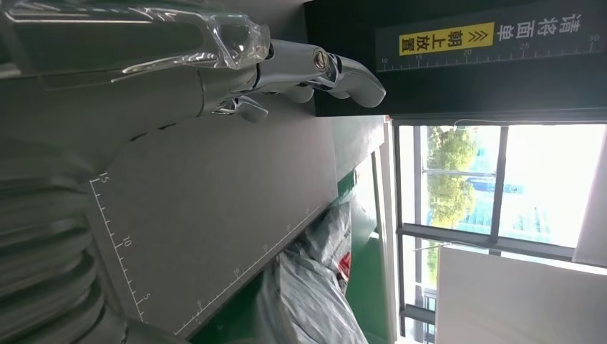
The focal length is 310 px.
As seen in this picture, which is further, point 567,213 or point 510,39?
point 567,213

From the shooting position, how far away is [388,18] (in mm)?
293

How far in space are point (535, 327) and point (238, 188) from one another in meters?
1.68

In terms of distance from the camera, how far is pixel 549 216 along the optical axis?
1315 mm

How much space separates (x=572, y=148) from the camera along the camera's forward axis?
1210mm

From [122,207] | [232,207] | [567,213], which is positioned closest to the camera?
[122,207]

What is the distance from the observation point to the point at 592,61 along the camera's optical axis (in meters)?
0.23

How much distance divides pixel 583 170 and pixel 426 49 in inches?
53.88

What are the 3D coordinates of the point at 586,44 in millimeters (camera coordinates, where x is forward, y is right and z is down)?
(229, 212, -98)

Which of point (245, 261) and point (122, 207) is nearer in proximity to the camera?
point (122, 207)

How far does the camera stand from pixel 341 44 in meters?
0.32

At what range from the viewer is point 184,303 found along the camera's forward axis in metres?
0.23

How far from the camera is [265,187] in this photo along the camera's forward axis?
1.014 ft

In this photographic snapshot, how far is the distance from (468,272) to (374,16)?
4.877 ft

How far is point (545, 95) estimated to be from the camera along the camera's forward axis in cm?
25.1

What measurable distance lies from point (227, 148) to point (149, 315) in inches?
5.33

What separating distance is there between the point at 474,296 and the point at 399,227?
1.531 ft

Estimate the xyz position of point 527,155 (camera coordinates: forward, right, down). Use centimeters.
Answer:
(129.0, 94.4, -8.0)

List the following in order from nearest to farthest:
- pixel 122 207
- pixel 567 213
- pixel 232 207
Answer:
pixel 122 207, pixel 232 207, pixel 567 213

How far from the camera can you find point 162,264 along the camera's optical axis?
21.1cm

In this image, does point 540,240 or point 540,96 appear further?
point 540,240

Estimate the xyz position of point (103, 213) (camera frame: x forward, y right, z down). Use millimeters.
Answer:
(175, -115, 22)

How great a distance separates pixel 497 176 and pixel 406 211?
455 mm
